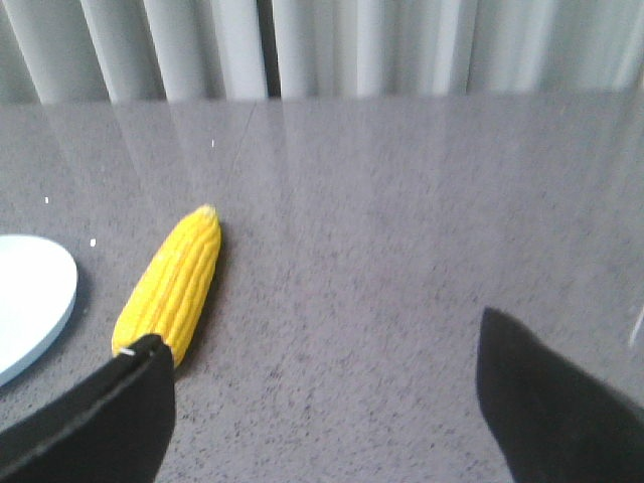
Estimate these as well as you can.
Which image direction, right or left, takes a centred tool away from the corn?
right
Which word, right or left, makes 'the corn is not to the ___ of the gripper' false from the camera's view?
left
